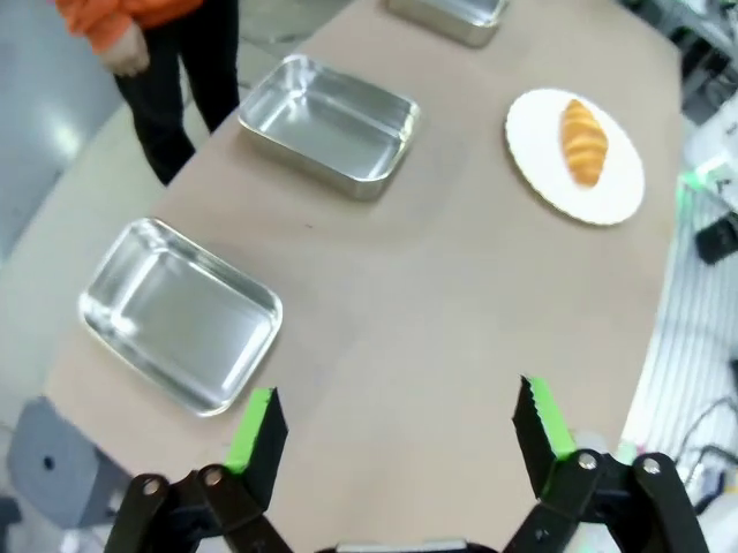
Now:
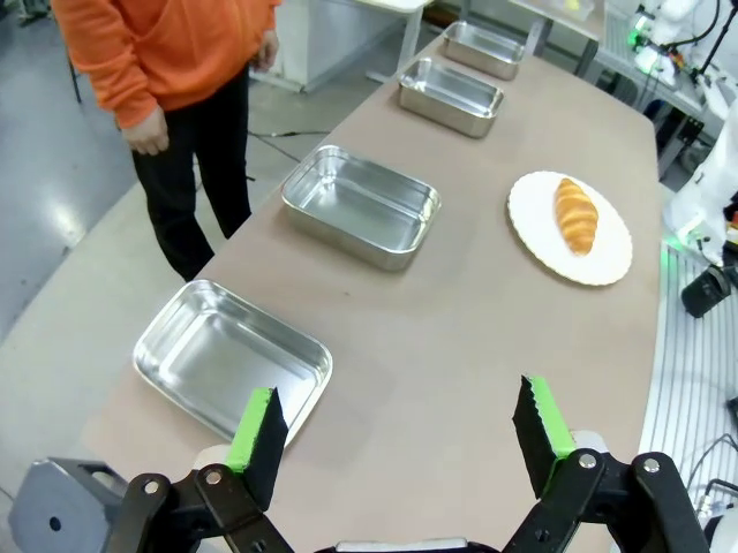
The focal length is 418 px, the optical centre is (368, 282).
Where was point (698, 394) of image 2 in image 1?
[701, 348]
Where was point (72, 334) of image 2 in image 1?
[66, 259]
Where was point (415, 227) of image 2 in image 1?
[394, 148]
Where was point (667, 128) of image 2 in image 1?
[692, 56]
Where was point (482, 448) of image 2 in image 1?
[452, 405]
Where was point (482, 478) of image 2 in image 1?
[450, 439]
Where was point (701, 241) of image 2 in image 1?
[721, 183]
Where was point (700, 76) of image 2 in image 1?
[731, 10]
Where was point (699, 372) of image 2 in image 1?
[704, 324]
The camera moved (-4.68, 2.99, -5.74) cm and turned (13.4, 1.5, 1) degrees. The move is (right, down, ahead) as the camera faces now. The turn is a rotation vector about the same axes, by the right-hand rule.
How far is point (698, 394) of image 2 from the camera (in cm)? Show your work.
Same point in image 1: (701, 348)
Lens distortion: too large to triangulate
Depth by eye: about 63.9 cm
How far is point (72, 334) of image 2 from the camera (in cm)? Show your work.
Same point in image 1: (66, 259)
Lens distortion: too large to triangulate
Depth by eye: about 127.8 cm
